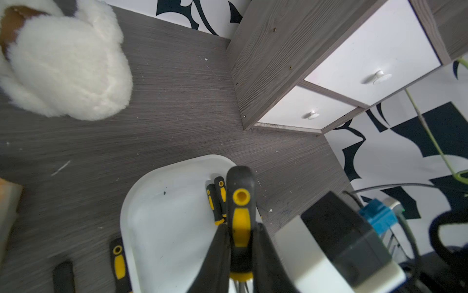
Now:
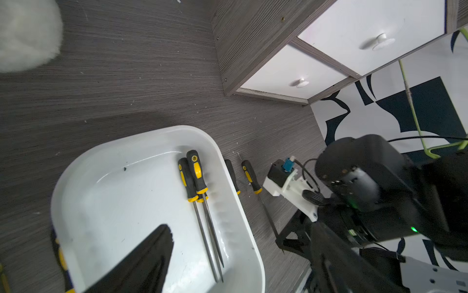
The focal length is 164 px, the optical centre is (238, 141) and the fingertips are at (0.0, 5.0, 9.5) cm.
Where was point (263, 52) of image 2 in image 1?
[276, 93]
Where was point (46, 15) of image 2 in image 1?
[126, 81]
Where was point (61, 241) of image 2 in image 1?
[126, 248]
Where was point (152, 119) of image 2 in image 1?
[186, 151]
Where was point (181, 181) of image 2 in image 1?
[209, 205]
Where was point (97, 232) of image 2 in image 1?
[142, 248]
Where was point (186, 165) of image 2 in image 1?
[213, 190]
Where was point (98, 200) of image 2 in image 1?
[144, 219]
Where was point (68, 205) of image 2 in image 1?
[128, 220]
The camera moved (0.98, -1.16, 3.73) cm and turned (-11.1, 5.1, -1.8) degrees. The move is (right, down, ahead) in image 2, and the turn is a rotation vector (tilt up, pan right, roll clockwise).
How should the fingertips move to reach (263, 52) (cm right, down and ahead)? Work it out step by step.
In image 1: (276, 93)
Lens distortion: small
With the camera's turn undone = (276, 93) rotated by (11.1, -5.1, 1.8) degrees = (265, 58)
Disparity in y = 58 - 52 = 6 px, too small to triangulate
Depth ≈ 26.2 cm
Right of the camera ≈ 4.0 cm
Down from the camera ≈ -13.2 cm
From the fingertips = (right, down, depth) - fingertips = (4.0, -13.2, 26.2) - (0.0, 5.0, 9.5) = (4.0, -18.2, 16.7) cm
Between the fingers? no
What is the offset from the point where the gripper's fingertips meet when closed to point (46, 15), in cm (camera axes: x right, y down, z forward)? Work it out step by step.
In image 1: (126, 81)
Lens distortion: small
With the camera's turn undone = (126, 81) rotated by (11.1, -5.1, 1.8) degrees = (92, 31)
Disparity in x = 92 - 46 = 46 px
Pixels from centre = 92 - 238 = -146 px
Depth = (focal length × move right - pixels from centre × move ahead) / disparity = (164 × 0.98 - (-146) × 3.73) / 46 = (160.72 - (-544.58)) / 46 = 705.3 / 46 = 15.3 cm
Right of the camera ≈ -18.0 cm
Down from the camera ≈ -11.0 cm
From the fingertips = (right, down, depth) - fingertips = (-18.0, -11.0, 15.3) - (0.0, 5.0, 9.5) = (-18.0, -16.0, 5.8) cm
Between the fingers? no
